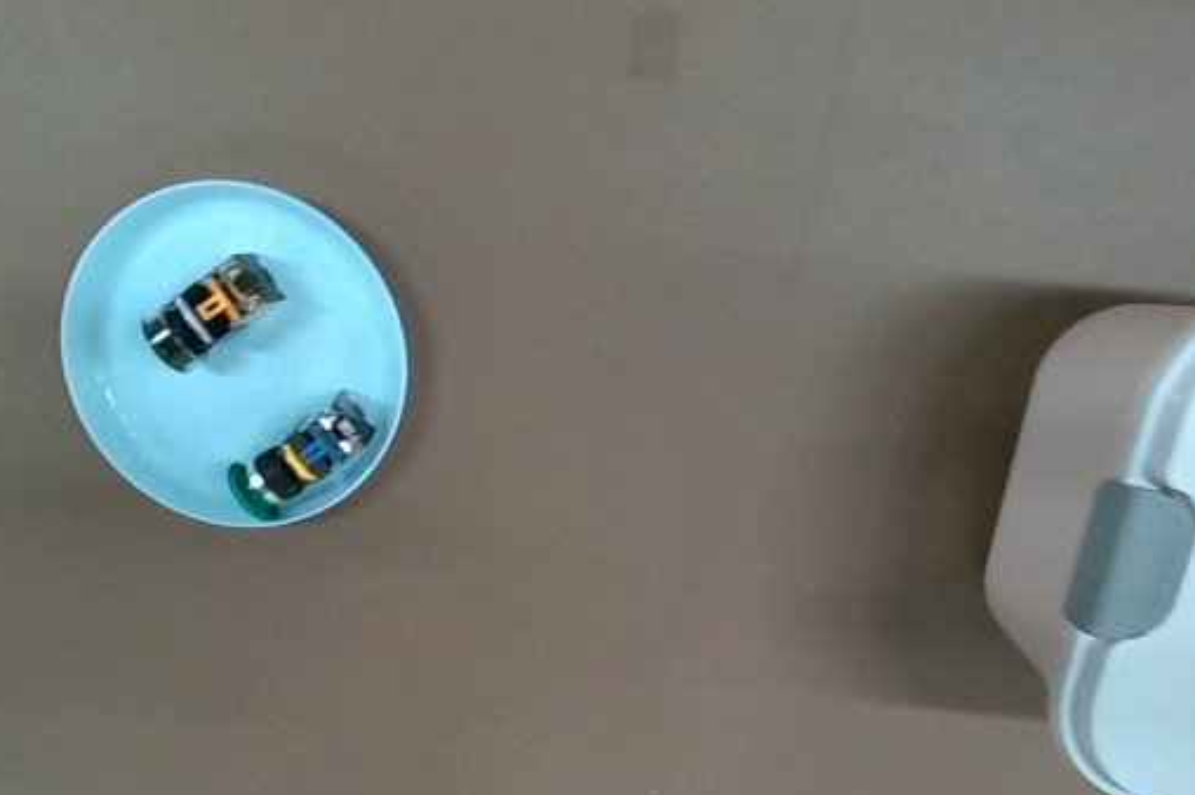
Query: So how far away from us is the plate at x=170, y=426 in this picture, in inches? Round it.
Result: 20in.
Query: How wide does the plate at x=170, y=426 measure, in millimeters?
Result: roughly 187mm
